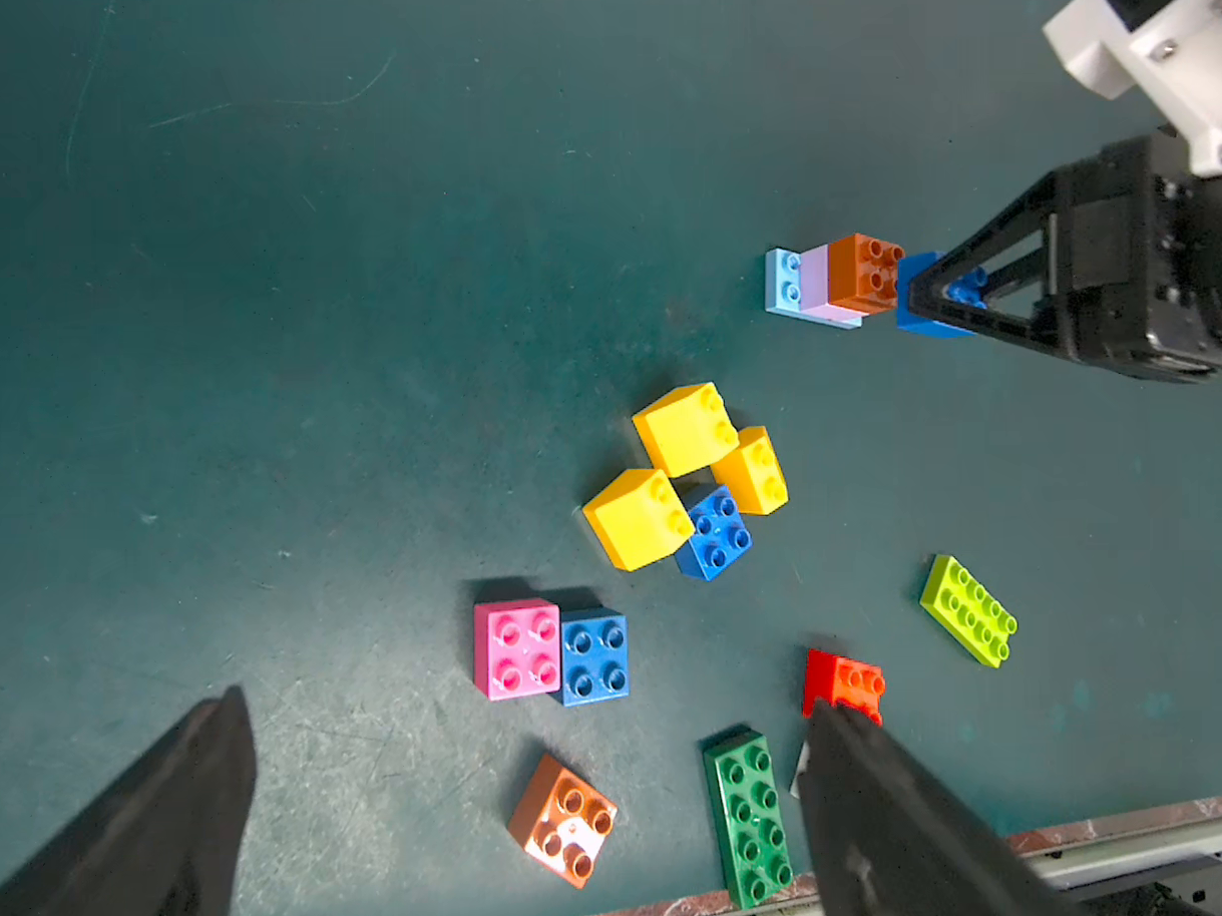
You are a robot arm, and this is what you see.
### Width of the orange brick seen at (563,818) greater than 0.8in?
yes

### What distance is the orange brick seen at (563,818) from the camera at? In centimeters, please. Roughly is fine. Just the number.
27

